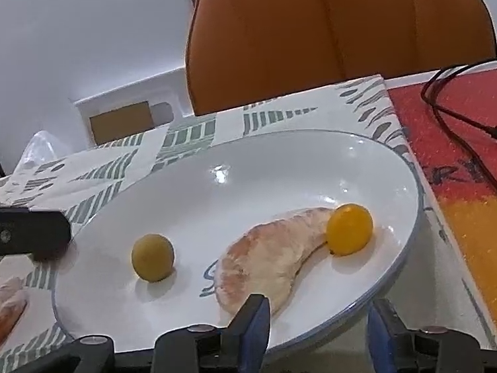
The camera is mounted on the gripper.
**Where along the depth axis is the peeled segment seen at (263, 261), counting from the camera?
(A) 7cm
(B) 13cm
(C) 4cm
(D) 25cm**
D

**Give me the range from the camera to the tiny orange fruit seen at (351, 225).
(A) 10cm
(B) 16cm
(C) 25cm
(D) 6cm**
C

